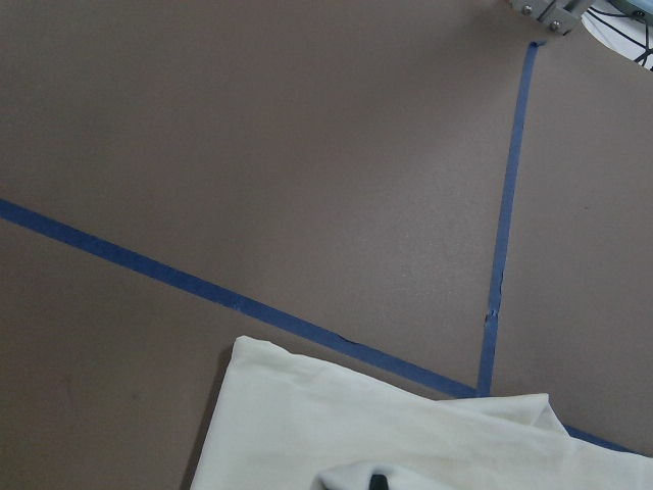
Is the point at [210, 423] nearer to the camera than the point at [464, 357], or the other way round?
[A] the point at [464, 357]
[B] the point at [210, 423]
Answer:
B
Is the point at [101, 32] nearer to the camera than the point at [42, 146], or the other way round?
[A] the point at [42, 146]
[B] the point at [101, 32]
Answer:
A
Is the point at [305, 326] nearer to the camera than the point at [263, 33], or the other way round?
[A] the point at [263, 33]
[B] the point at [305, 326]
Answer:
B
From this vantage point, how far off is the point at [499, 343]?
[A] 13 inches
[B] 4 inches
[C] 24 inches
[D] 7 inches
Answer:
A
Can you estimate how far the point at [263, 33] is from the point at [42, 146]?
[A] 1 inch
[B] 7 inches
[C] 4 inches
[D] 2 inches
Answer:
B
